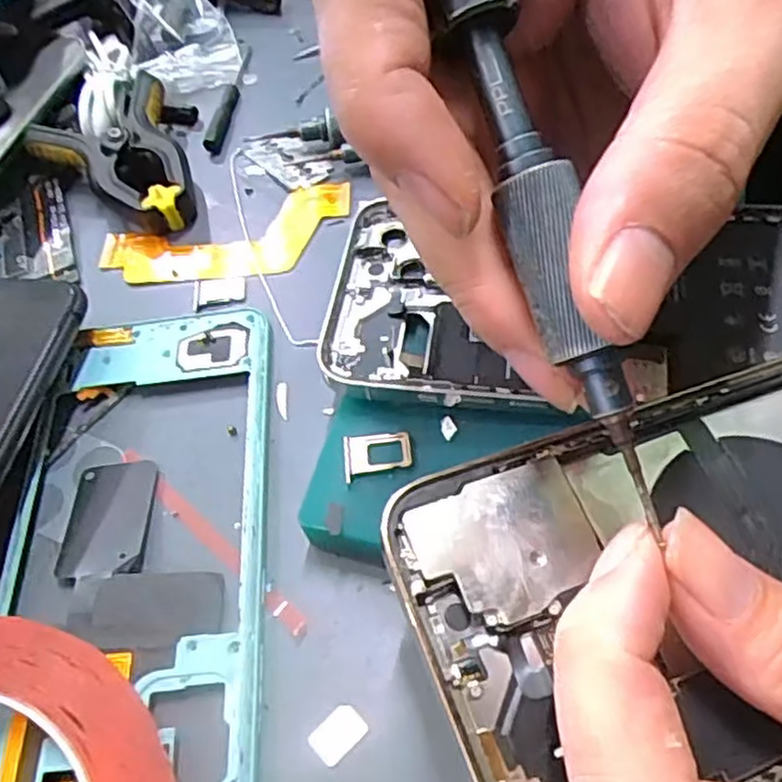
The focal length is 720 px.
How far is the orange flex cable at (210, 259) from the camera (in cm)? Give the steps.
Opposite edges: (99, 267), (351, 206)
Actual span ≈ 9.9 cm
Span in pixels = √((351 - 99)² + (267 - 206)²) = 259 px
Depth = focal length · actual span / span in pixels = 720 · 9.9 / 259 = 27.5 cm
